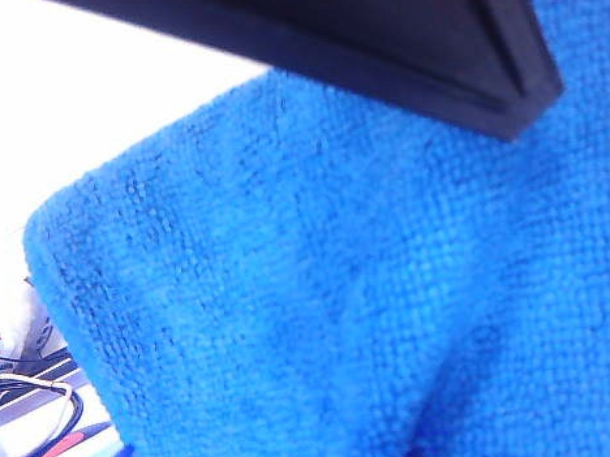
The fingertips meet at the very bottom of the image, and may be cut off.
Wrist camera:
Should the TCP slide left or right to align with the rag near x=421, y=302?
The rag near x=421, y=302? right.
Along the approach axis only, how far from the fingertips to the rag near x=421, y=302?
About 0.5 in along the axis.
